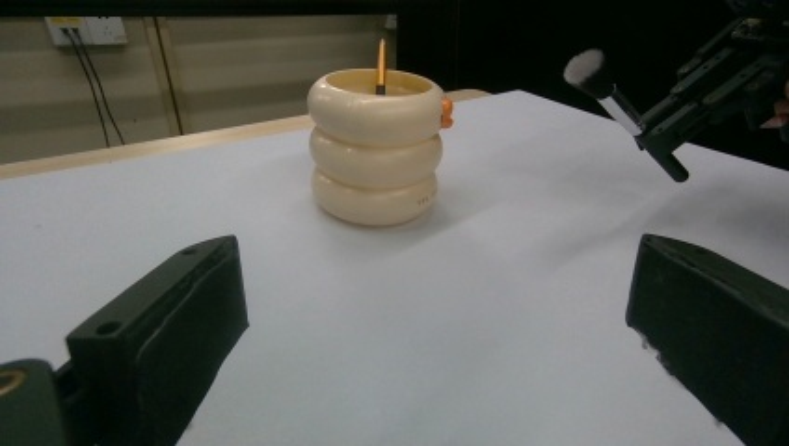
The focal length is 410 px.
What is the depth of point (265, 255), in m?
0.27
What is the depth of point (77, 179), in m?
0.34
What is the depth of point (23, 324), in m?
0.21
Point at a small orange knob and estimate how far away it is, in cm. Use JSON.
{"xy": [447, 112], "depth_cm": 28.3}
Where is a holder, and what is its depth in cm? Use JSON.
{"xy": [376, 147], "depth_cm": 27.3}
